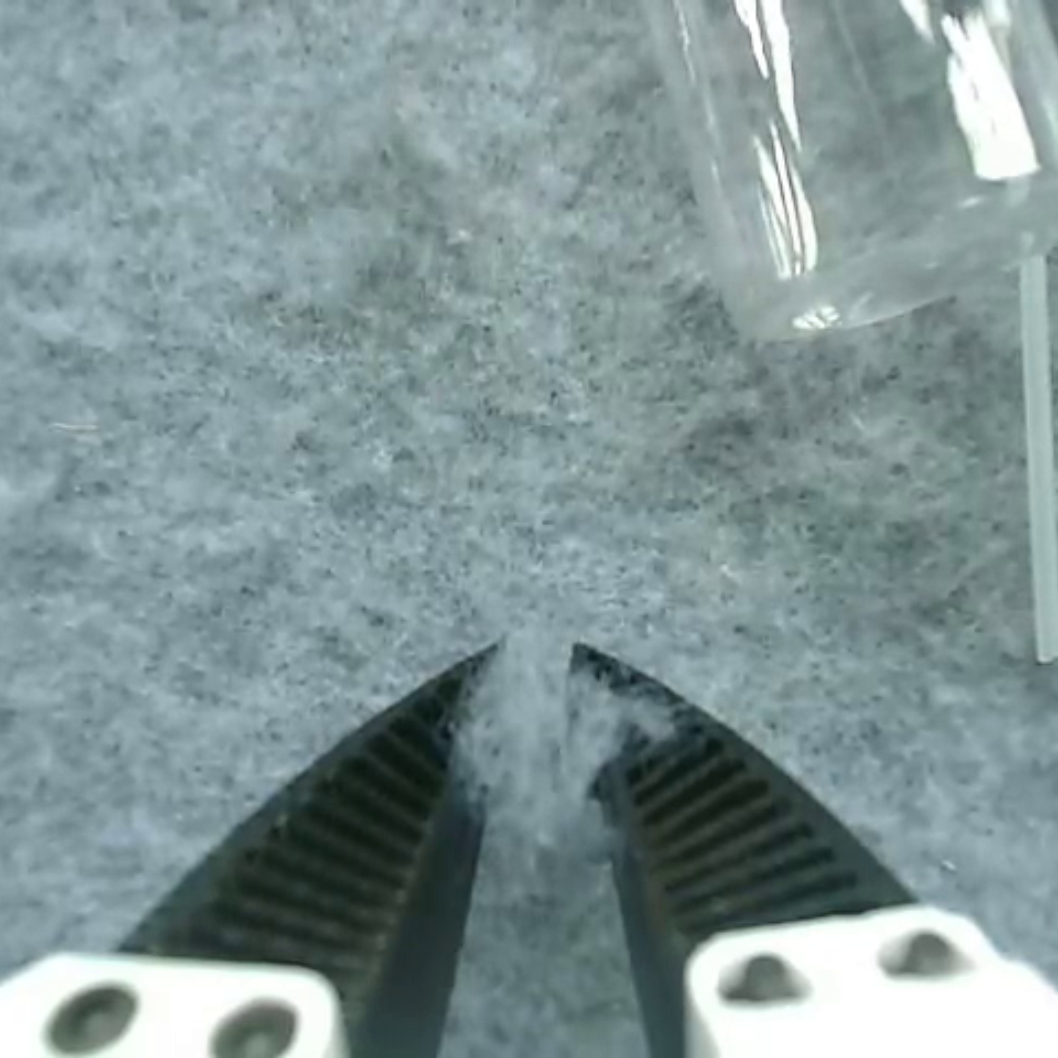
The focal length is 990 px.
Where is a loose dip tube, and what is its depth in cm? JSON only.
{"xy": [1039, 441], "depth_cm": 13.6}
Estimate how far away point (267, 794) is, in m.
0.14
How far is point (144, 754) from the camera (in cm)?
13.8
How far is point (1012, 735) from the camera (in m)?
0.13
